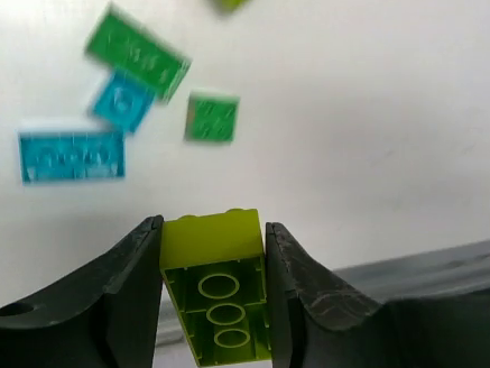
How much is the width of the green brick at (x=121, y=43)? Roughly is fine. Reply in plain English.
I'd put it at 3 cm.
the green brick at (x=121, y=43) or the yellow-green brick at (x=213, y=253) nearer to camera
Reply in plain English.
The yellow-green brick is nearer the lens.
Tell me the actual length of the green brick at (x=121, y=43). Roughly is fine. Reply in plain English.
That's around 6 cm.
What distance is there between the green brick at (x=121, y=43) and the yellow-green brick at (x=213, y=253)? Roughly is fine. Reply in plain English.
roughly 20 cm
